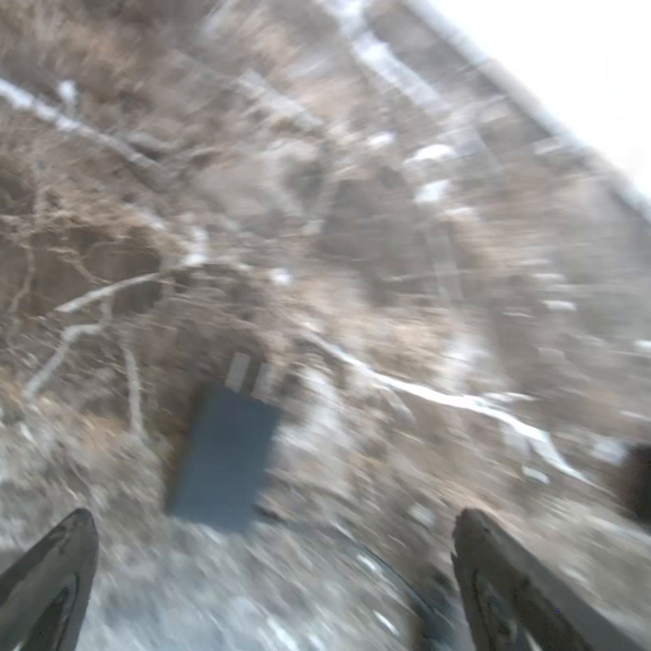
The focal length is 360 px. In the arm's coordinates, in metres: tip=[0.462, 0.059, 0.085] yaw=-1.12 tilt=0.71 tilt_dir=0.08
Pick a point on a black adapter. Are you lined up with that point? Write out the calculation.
Black adapter: at (225, 456)
Going straight down, the gripper lands at: (233, 492)
Gap right in the picture ≈ -0.004 m
Gap up in the picture ≈ 0.013 m
Picture right, in the arm's axes = (cos(yaw), sin(yaw)) = (cos(-1.12), sin(-1.12)) = (0.436, -0.900)
Picture up, in the arm's axes = (-sin(yaw), cos(yaw)) = (0.900, 0.436)
Move = gap right * picture right + gap up * picture up = -0.004 * (0.436, -0.900) + 0.013 * (0.900, 0.436) = (0.010, 0.009) m
New position = tip + move = (0.462, 0.059) + (0.010, 0.009) = (0.472, 0.068) m
Length of the move = sqrt(0.010^2 + 0.009^2) = 0.013 m
Lined up (within 0.02 m)? 0.013 < 0.02, so yes
